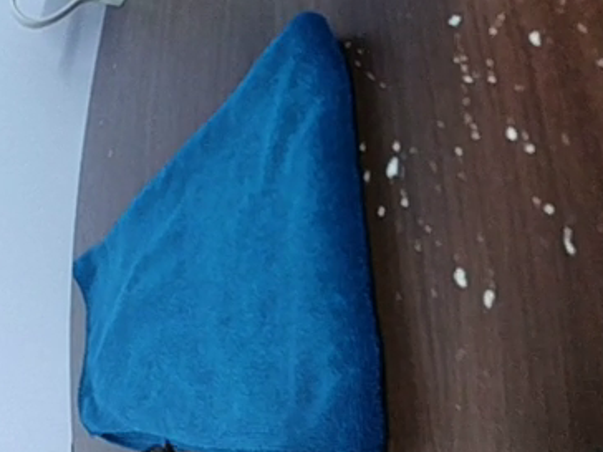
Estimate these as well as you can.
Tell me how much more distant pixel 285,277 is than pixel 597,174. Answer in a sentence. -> Along the viewing axis, pixel 285,277 lies beyond pixel 597,174 by 0.074 m.
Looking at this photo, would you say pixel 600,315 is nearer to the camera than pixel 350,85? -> Yes
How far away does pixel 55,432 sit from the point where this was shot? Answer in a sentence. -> Pixel 55,432 has a depth from the camera of 0.532 m.
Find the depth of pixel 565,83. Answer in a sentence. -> Looking through the camera, pixel 565,83 is about 0.108 m away.
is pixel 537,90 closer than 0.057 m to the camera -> No
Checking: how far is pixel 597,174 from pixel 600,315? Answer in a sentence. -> The straight-line distance between pixel 597,174 and pixel 600,315 is 0.028 m.
